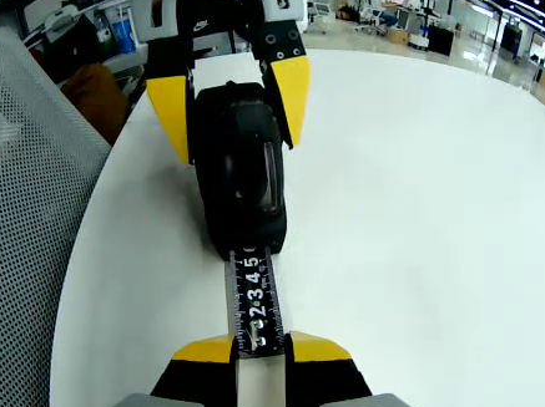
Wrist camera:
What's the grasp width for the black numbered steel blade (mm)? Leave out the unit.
23

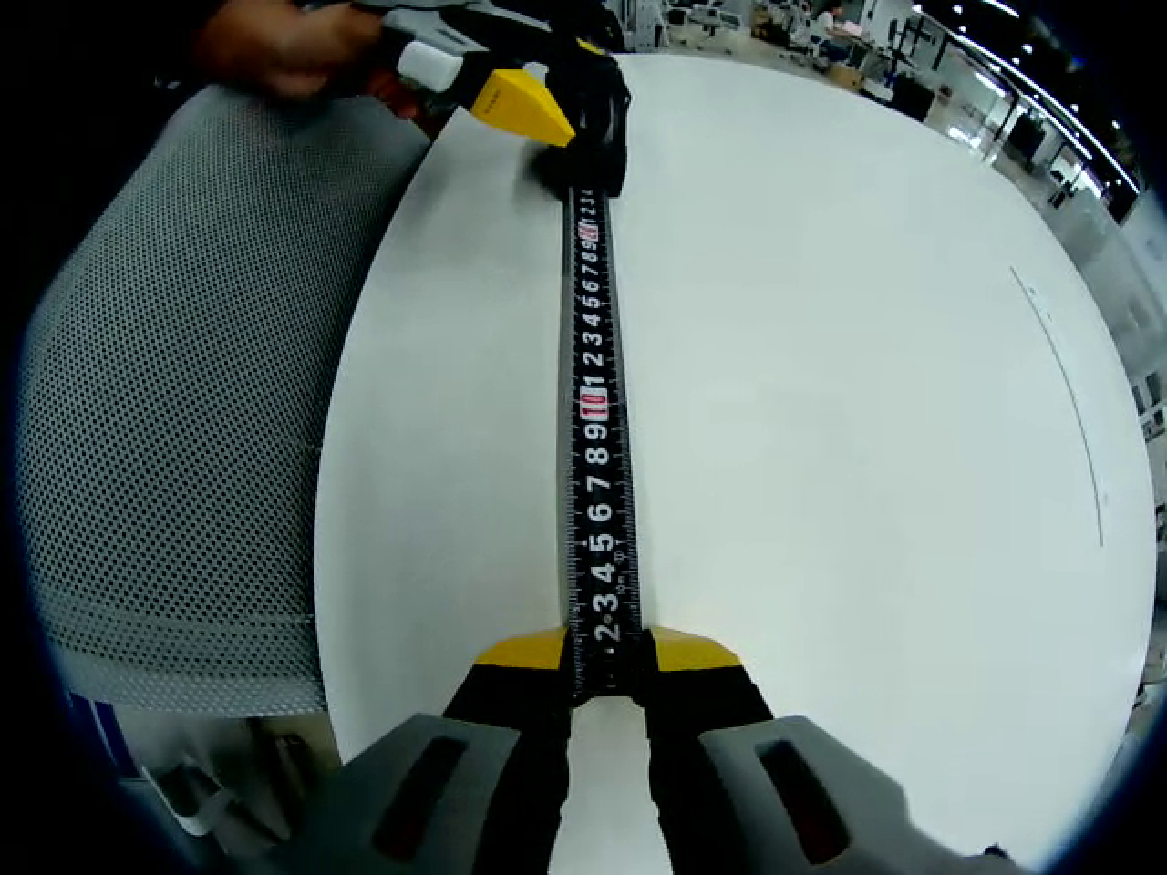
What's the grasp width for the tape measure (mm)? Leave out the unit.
23

